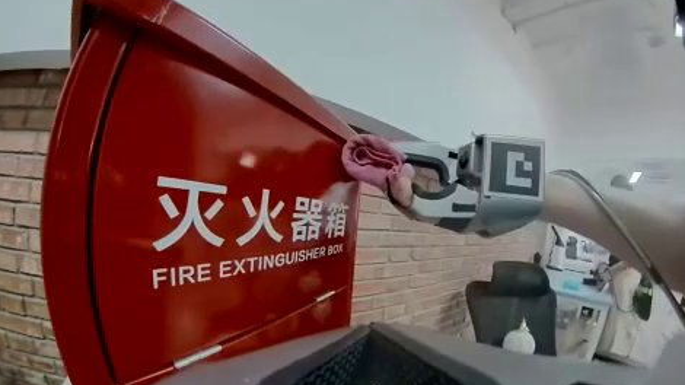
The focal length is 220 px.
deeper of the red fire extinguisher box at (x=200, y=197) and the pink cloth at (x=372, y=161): pink cloth
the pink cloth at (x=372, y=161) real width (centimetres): 5.2
